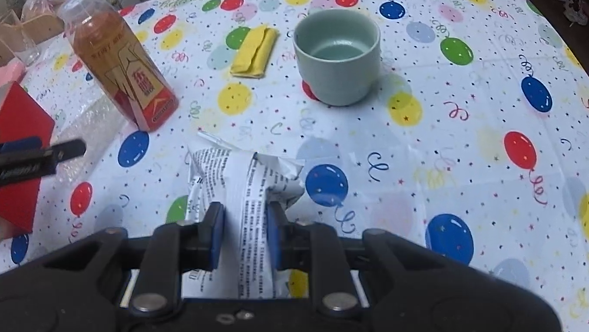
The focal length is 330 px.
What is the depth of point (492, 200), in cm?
22.9
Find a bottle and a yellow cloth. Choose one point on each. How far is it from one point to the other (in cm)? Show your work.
Bottle: at (102, 39), depth ~ 30.0 cm
Yellow cloth: at (252, 57), depth ~ 40.4 cm
Offset in the image plane ~ 15.5 cm
Depth offset = 40.4 - 30.0 = 10.4 cm
Distance = sqrt(offset in the image plane**2 + depth offset**2) = sqrt(15.5**2 + 10.4**2) = 18.7 cm
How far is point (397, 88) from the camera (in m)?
0.333
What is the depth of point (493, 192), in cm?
23.2
